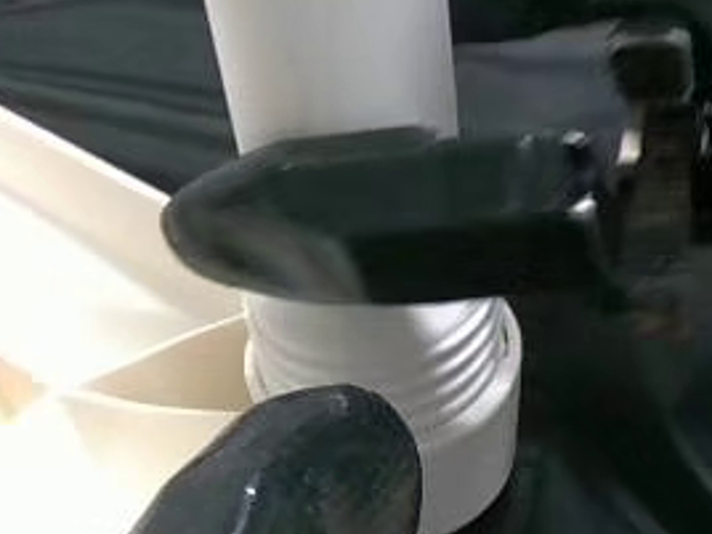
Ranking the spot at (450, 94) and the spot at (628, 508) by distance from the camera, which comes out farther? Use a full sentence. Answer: Comparing the spot at (450, 94) with the spot at (628, 508), the object at greater depth is the spot at (628, 508).
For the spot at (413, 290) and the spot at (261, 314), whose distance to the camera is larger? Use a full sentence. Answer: Looking at the spot at (413, 290) and the spot at (261, 314), the one further back is the spot at (261, 314).
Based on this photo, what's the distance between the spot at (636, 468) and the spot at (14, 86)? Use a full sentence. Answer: The vector from the spot at (636, 468) to the spot at (14, 86) has a length of 8.6 inches.
